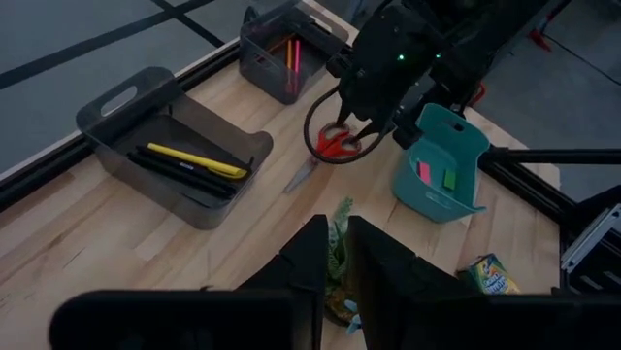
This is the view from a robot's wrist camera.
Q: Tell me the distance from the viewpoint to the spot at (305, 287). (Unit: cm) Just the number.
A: 6.0
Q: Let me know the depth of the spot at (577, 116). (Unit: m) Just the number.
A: 2.925
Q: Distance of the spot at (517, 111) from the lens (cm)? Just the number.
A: 260.0
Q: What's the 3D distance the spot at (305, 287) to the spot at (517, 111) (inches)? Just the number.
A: 122.8
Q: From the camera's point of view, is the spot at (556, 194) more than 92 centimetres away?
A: nope
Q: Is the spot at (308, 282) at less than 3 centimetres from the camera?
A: nope
